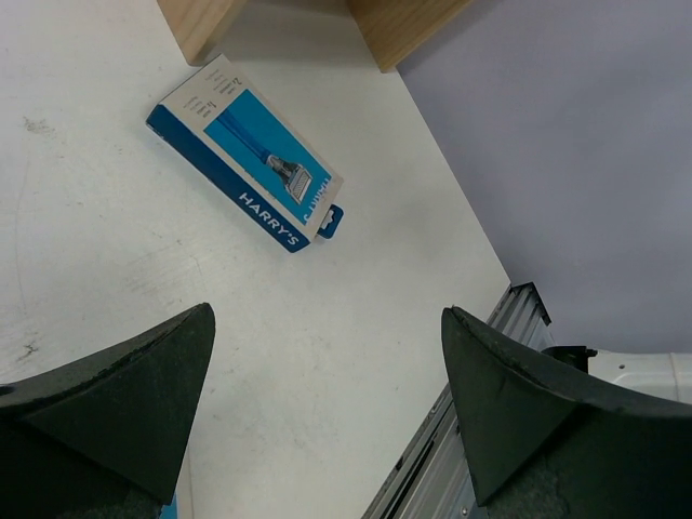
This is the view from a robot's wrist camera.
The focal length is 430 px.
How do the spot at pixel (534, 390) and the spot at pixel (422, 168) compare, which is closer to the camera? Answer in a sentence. The nearer one is the spot at pixel (534, 390).
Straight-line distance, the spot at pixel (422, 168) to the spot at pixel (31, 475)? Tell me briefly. Somewhere around 0.707 m.
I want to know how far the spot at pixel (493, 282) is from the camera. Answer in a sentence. The camera is 0.767 m from the spot at pixel (493, 282).
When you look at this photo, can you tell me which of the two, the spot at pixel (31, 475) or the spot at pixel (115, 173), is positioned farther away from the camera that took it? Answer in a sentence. The spot at pixel (115, 173) lies farther out.
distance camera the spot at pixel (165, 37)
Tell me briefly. Close to 0.436 m.
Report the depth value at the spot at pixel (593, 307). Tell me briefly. Somewhere near 0.815 m.
